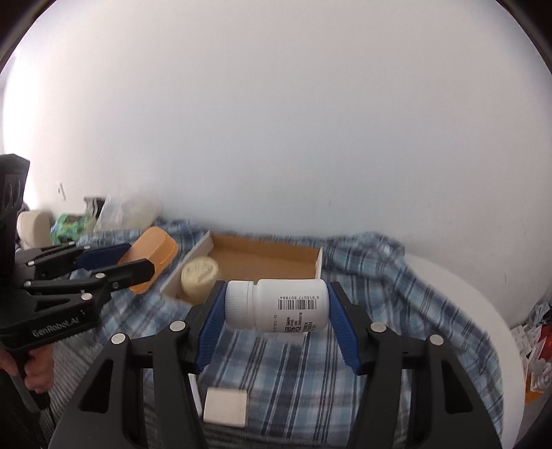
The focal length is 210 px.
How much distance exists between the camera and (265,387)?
21.5 cm

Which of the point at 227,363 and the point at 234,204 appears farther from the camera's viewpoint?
the point at 234,204

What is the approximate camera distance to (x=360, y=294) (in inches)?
13.43

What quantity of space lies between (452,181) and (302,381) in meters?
0.492

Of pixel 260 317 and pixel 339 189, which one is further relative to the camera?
pixel 339 189

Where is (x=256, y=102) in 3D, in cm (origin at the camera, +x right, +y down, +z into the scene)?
(-3.7, -24.5, 35.3)

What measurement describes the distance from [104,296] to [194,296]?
0.767ft

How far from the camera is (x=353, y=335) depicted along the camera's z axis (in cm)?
7.0

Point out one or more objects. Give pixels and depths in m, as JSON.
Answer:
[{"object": "cream jar", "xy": [199, 276], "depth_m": 0.319}, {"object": "cardboard box", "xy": [265, 259], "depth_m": 0.419}, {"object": "white pill bottle", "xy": [276, 305], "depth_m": 0.103}, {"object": "orange container", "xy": [151, 259], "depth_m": 0.148}, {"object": "small white block", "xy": [226, 405], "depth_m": 0.175}]

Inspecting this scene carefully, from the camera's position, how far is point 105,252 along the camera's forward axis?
0.142m

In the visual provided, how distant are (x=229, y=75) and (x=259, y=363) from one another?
0.493 m

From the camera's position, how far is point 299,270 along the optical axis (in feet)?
1.293

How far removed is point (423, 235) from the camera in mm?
431

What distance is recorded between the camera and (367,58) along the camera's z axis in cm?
26.3

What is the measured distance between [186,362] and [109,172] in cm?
69.8

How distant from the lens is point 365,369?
58 millimetres

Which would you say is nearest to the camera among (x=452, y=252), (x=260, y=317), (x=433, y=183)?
(x=260, y=317)

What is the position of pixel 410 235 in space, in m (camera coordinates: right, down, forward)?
(0.326, 0.012, 0.440)
